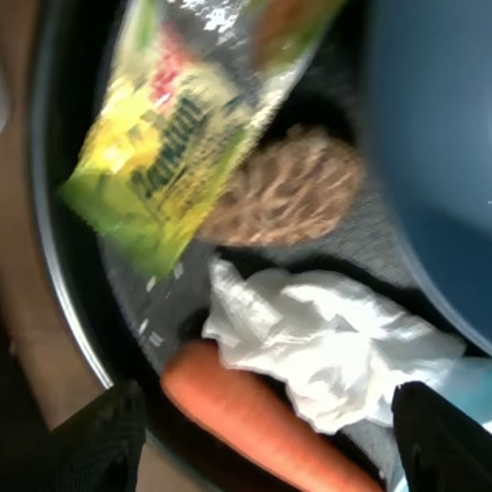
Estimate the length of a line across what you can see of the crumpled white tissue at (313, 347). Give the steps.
Physical size ≈ 5.4 cm
Endpoints: (287, 393), (352, 280)
Size in pixels = sqrt((352 - 287)^2 + (393 - 280)^2) = 130 px
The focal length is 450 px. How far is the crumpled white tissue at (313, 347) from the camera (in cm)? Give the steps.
Distance = focal length * physical size / size in pixels = 450 * 5.4 / 130 = 18.7 cm
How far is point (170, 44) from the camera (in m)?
0.135
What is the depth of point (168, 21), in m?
0.130
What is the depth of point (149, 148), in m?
0.154
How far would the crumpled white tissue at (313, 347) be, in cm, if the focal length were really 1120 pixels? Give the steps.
Distance = focal length * physical size / size in pixels = 1120 * 5.4 / 130 = 46.5 cm
